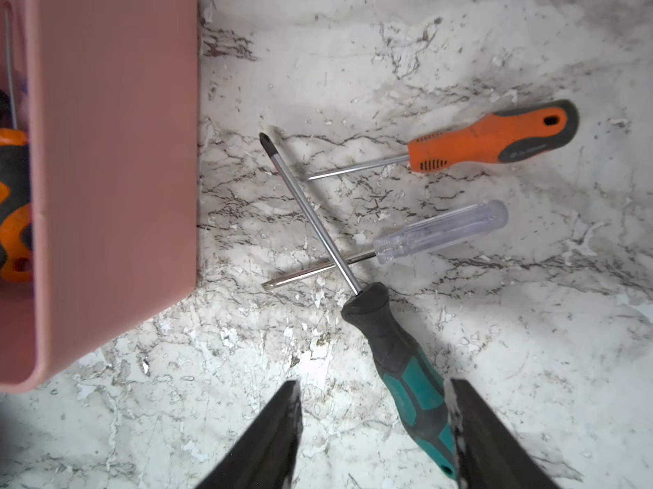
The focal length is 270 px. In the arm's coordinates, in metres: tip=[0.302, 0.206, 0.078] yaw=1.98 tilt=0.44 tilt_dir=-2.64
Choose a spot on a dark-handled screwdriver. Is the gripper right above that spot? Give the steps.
Dark-handled screwdriver: pixel (411, 379)
Where the gripper would land: (372, 344)
Offset right in the picture ≈ 0.020 m
Offset up in the picture ≈ -0.014 m
Picture right, in the arm's axes = (cos(yaw), sin(yaw)) = (cos(1.98), sin(1.98)) = (-0.398, 0.917)
Picture up, in the arm's axes = (-sin(yaw), cos(yaw)) = (-0.917, -0.398)
Move = offset right × picture right + offset up × picture up = 0.020 × (-0.398, 0.917) + (-0.014) × (-0.917, -0.398) = (0.005, 0.024) m
Goal = tip + move = (0.302, 0.206) + (0.005, 0.024) = (0.307, 0.230) m
Distance to move = √(0.005² + 0.024²) = 0.025 m
Lined up (within 0.02 m)? 0.025 ≥ 0.02, so no
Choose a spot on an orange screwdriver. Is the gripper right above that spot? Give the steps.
Orange screwdriver: pixel (512, 135)
Where the gripper would land: (372, 344)
Offset right in the picture ≈ 0.067 m
Offset up in the picture ≈ 0.100 m
Picture right, in the arm's axes = (cos(yaw), sin(yaw)) = (cos(1.98), sin(1.98)) = (-0.398, 0.917)
Picture up, in the arm's axes = (-sin(yaw), cos(yaw)) = (-0.917, -0.398)
Move = offset right × picture right + offset up × picture up = 0.067 × (-0.398, 0.917) + 0.100 × (-0.917, -0.398) = (-0.118, 0.022) m
Goal = tip + move = (0.302, 0.206) + (-0.118, 0.022) = (0.184, 0.228) m
Distance to move = √((-0.118)² + 0.022²) = 0.120 m
Lined up (within 0.02 m)? 0.120 ≥ 0.02, so no
